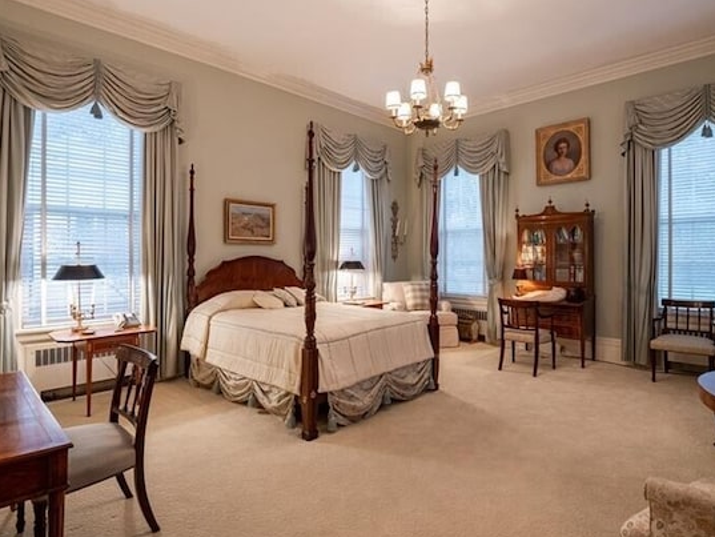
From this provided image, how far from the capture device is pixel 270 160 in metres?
5.58

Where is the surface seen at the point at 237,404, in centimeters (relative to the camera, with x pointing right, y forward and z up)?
(-106, 403, -120)

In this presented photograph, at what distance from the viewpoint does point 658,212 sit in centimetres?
496

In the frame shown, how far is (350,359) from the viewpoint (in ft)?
11.6

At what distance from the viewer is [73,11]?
13.0 ft

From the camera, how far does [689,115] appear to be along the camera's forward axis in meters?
4.61

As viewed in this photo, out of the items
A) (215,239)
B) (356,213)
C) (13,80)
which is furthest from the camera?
(356,213)

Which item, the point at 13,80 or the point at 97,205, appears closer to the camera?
the point at 13,80

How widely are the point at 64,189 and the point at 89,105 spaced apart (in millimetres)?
830

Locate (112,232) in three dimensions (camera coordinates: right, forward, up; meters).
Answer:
(-2.41, 4.43, 0.36)

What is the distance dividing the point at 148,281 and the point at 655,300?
5.52m

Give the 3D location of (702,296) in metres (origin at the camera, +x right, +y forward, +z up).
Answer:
(3.81, 4.79, -0.31)

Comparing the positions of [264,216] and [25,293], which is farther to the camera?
[264,216]

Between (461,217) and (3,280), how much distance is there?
5.59 meters

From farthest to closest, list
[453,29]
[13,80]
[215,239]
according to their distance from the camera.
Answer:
[215,239]
[453,29]
[13,80]

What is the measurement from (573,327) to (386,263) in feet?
9.61

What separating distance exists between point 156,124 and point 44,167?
1055 mm

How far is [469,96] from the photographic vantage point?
6304 millimetres

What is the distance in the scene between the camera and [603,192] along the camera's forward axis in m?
5.42

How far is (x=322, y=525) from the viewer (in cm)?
225

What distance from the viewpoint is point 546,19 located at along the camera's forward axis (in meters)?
4.06

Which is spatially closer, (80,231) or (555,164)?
(80,231)

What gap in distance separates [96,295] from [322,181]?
3.03 metres
